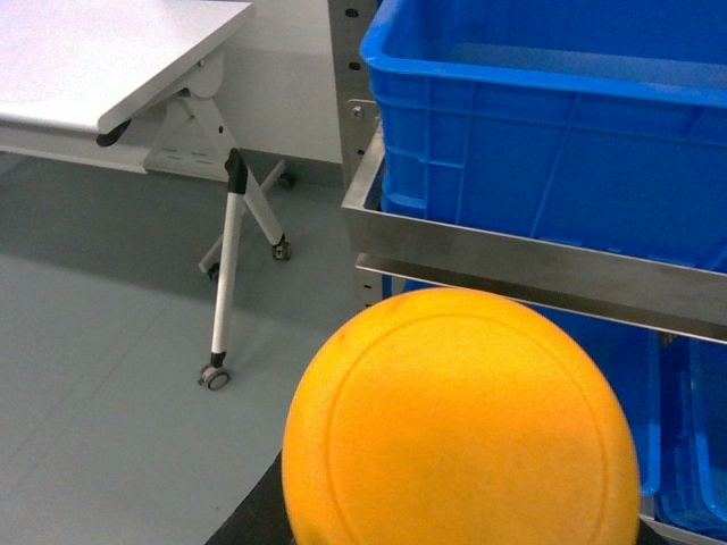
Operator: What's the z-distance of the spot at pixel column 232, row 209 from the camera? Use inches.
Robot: 42.3 inches.
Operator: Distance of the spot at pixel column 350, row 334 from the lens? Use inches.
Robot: 3.2 inches.
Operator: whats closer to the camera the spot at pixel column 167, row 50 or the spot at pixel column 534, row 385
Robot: The spot at pixel column 534, row 385.
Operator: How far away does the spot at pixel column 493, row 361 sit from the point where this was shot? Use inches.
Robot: 3.0 inches.
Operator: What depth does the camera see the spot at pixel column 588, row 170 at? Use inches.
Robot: 12.7 inches.
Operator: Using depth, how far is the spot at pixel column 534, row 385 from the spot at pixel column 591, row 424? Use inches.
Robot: 0.4 inches.
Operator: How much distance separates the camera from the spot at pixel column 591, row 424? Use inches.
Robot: 2.8 inches.
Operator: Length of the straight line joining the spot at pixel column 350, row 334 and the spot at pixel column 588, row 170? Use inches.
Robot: 11.9 inches.
